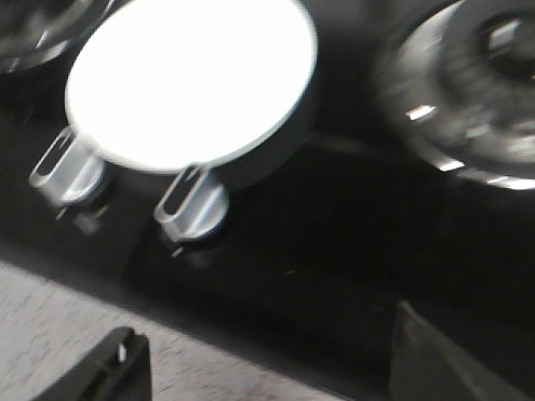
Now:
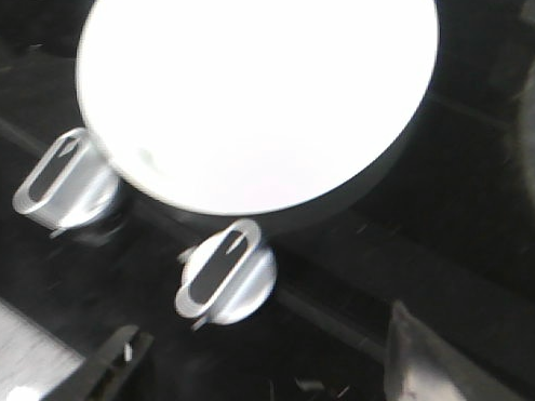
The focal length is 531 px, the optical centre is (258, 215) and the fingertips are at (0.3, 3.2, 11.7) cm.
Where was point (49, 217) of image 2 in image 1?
[54, 191]
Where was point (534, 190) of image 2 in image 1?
[392, 122]
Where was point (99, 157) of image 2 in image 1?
[87, 151]
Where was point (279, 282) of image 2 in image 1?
[232, 212]
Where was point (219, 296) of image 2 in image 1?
[185, 210]
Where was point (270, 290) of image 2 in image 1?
[225, 213]
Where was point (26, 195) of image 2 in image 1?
[36, 172]
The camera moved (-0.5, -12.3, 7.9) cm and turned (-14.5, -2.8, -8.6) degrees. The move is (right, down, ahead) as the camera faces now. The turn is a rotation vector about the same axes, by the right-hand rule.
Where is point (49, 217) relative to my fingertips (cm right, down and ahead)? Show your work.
Match in image 1: (54, 191)
Lens distortion: small
Corrected for the turn = (54, 191) rotated by (14.5, 2.8, 8.6) degrees = (90, 24)
Disparity in y = 24 - 217 = -193 px
Pixels from centre = 24 - 215 = -191 px
Depth = (focal length · move down - pixels from centre · move ahead) / disparity = (531 · (-12.3) - (-191) · 7.9) / (-193) = (-6531.3 - (-1508.9)) / (-193) = -5022.4 / (-193) = 26.0 cm
Right of the camera = (x - centre x) · depth / focal length = (49 - 258) · 26.0 / 531 = -10.2 cm
Down from the camera = (y - centre y) · depth / focal length = (217 - 215) · 26.0 / 531 = 0.1 cm
From the fingertips = (right, down, depth) - fingertips = (-10.2, 0.1, 26.0) - (0.3, 3.2, 11.7) = (-10.5, -3.1, 14.3) cm
Between the fingers? no
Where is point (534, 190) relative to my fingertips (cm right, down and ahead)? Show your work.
Match in image 1: (392, 122)
Lens distortion: small
Corrected for the turn = (392, 122) rotated by (14.5, 2.8, 8.6) degrees = (456, -2)
Disparity in y = -2 - 190 = -192 px
Pixels from centre = -2 - 215 = -217 px
Depth = (focal length · move down - pixels from centre · move ahead) / disparity = (531 · (-12.3) - (-217) · 7.9) / (-192) = (-6531.3 - (-1714.3)) / (-192) = -4817 / (-192) = 25.1 cm
Right of the camera = (x - centre x) · depth / focal length = (534 - 258) · 25.1 / 531 = 13.0 cm
Down from the camera = (y - centre y) · depth / focal length = (190 - 215) · 25.1 / 531 = -1.2 cm
From the fingertips = (right, down, depth) - fingertips = (13.0, -1.2, 25.1) - (0.3, 3.2, 11.7) = (12.7, -4.4, 13.4) cm
Between the fingers? no
